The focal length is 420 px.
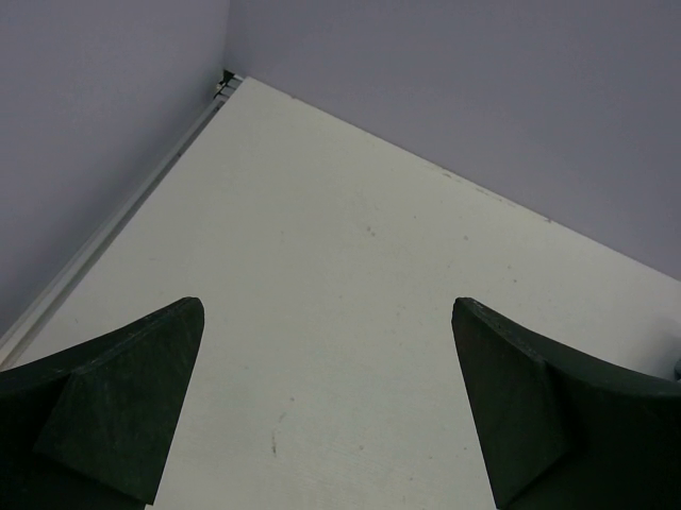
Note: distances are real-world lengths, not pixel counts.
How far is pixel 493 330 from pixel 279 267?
45.5 centimetres

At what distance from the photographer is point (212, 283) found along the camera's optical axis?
50.3 cm

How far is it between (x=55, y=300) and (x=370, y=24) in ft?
1.903

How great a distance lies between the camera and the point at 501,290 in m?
0.664

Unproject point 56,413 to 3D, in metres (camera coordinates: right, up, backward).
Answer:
(-0.052, -0.028, -0.074)

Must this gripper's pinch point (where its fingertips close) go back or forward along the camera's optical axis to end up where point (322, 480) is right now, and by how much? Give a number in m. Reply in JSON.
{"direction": "forward", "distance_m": 0.272}

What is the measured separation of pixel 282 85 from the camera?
752 millimetres

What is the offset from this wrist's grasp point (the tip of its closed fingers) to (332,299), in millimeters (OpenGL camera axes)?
(-8, -34, -399)

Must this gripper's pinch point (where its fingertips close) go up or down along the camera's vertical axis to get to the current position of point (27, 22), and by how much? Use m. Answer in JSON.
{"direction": "up", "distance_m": 0.199}

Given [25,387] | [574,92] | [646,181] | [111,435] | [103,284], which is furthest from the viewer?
[646,181]

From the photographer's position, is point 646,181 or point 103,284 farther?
point 646,181

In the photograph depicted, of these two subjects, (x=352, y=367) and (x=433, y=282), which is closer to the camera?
(x=352, y=367)

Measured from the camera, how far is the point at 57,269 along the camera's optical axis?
0.469 metres

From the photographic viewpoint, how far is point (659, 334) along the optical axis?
73.7 centimetres

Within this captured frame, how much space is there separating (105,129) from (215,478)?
0.394m

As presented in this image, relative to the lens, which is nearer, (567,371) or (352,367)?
(567,371)

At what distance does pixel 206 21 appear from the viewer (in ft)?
1.990

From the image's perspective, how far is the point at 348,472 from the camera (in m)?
0.434

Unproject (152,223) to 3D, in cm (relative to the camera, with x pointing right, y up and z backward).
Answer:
(-24.1, 4.7, -52.2)

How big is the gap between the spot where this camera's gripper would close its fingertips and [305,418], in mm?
341

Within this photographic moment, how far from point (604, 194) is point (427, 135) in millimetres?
355

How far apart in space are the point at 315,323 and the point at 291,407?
108 millimetres

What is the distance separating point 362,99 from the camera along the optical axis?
29.15 inches

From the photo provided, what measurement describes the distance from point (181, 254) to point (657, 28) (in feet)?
2.331

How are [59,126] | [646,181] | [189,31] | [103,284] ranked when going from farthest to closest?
1. [646,181]
2. [189,31]
3. [103,284]
4. [59,126]

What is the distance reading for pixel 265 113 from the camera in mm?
711

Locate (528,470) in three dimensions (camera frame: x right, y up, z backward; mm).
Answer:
(41, -46, -91)
